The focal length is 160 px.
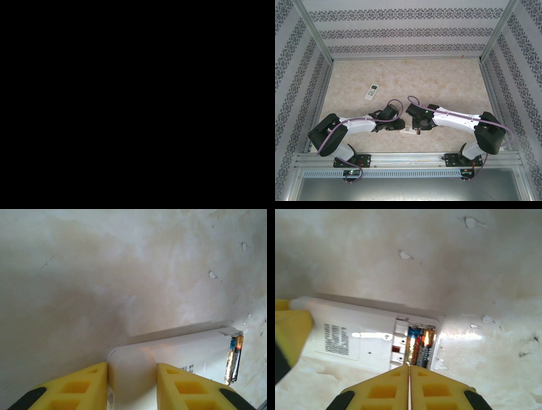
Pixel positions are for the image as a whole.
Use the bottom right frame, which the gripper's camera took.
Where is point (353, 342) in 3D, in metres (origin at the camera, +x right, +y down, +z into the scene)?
(-0.044, 0.025, 0.132)

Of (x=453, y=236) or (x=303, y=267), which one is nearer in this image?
(x=453, y=236)

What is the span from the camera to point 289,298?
0.149 meters

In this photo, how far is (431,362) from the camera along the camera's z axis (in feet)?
0.452

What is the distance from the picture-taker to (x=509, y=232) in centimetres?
11.1

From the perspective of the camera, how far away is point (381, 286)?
0.134 meters

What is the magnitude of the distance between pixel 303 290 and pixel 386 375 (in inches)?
4.65

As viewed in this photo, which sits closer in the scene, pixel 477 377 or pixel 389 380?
pixel 389 380

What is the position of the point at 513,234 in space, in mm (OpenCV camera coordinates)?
(72, -52, 111)

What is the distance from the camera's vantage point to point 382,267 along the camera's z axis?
0.426 feet

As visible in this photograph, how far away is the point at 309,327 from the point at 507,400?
18.3 centimetres

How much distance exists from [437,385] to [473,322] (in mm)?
77

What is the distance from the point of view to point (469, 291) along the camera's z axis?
126 mm

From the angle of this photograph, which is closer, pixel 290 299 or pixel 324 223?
pixel 324 223

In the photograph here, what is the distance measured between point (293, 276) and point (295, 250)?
22mm

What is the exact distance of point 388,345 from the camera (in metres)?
0.128

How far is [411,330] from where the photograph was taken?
0.412 feet
